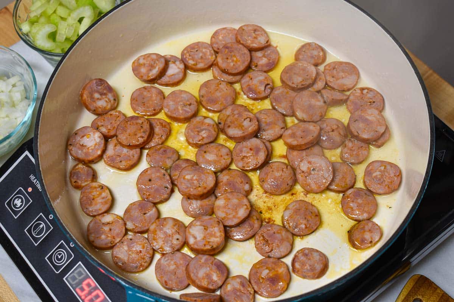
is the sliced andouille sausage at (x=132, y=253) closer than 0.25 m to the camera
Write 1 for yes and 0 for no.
0
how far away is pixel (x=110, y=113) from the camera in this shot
It's 53 cm away.
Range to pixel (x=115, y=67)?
Pixel (x=115, y=67) sits about 56 cm away.
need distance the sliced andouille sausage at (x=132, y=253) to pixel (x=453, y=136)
My estimate is 26 cm.
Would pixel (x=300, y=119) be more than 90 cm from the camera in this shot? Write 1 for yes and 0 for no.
0
